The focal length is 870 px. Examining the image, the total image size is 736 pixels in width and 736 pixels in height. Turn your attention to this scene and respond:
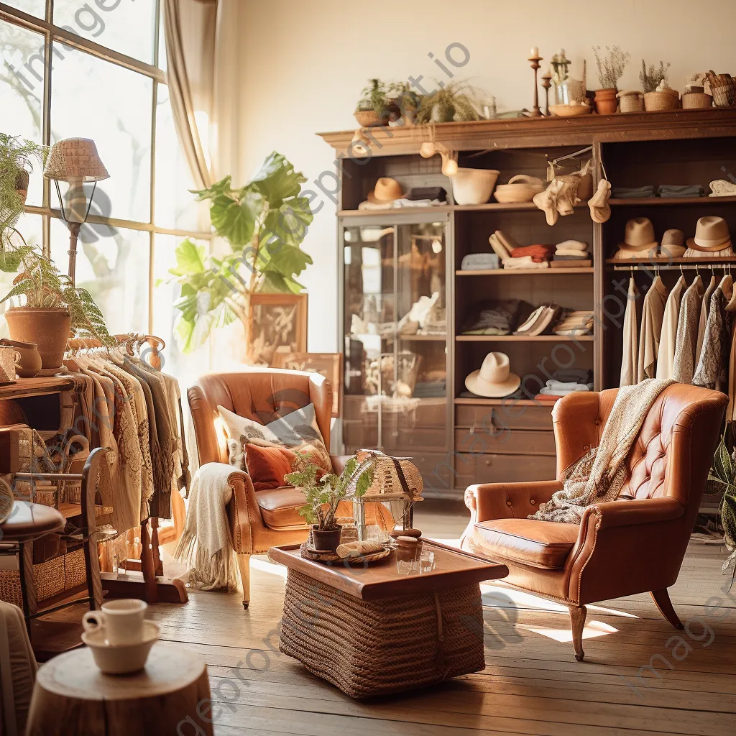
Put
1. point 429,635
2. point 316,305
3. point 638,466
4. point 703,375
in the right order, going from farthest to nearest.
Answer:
point 316,305 > point 703,375 > point 638,466 > point 429,635

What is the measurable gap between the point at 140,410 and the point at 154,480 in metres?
0.33

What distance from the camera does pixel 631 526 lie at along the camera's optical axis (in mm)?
3084

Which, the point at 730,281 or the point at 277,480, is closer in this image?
the point at 277,480

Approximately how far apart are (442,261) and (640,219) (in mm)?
1181

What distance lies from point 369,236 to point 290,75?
145 centimetres

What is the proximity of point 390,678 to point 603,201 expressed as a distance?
10.4 feet

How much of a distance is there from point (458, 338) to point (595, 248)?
957 millimetres

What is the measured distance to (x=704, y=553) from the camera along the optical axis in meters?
4.46

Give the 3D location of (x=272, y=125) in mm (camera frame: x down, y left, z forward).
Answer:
(-1707, 670, 6113)

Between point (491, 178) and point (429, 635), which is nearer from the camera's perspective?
point (429, 635)

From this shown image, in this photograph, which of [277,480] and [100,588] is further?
[277,480]

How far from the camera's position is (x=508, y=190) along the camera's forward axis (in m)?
5.21

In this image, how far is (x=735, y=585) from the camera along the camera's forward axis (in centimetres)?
393

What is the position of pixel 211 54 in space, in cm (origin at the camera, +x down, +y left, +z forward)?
(-211, 105, 585)

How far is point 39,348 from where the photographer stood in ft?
10.8

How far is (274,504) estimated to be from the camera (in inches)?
144

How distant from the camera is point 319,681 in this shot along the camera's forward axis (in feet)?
9.37

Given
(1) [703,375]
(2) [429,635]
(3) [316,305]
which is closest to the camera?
(2) [429,635]

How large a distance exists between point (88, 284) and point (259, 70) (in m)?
2.19

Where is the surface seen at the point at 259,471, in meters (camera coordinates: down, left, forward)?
(0.46, 0.49, 3.91)

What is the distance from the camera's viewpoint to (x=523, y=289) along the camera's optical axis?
559cm

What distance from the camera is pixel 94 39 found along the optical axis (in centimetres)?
489
